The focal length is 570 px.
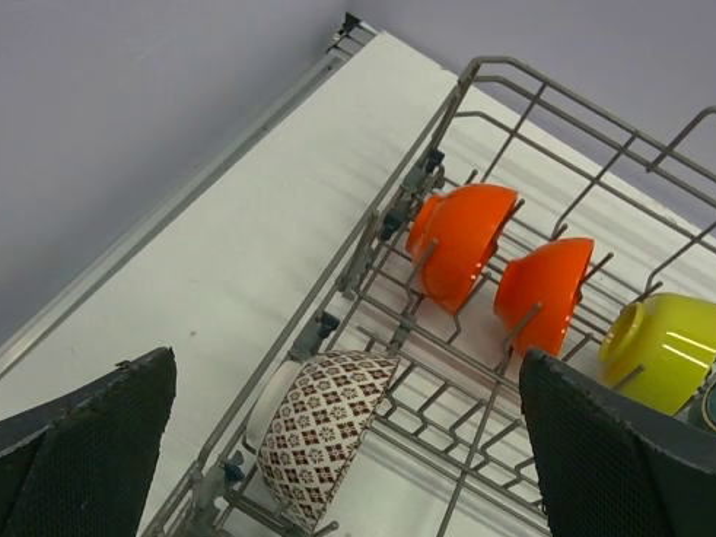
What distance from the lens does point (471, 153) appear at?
63.8 cm

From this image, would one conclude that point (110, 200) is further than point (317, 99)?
No

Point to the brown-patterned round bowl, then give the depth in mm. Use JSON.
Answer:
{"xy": [327, 439], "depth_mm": 285}

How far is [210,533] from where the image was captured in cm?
33.7

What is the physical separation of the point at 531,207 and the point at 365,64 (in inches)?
10.19

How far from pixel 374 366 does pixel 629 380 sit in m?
0.218

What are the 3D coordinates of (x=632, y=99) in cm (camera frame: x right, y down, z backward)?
(30.1, -18.5, -62.2)

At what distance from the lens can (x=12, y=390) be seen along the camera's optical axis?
0.400 m

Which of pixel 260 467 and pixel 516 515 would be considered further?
pixel 516 515

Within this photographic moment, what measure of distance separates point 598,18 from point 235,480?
22.19 inches

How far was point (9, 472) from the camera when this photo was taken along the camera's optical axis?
0.080 meters

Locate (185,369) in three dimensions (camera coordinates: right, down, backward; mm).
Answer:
(-132, 78, -436)

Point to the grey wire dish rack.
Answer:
[366, 241]

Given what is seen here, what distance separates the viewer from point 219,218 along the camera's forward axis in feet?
1.702

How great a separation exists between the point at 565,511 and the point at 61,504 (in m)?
0.092

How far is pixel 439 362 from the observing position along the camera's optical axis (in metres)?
0.477

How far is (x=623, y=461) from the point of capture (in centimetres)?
8.7

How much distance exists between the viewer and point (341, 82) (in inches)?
25.81

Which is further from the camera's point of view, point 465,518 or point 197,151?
point 197,151
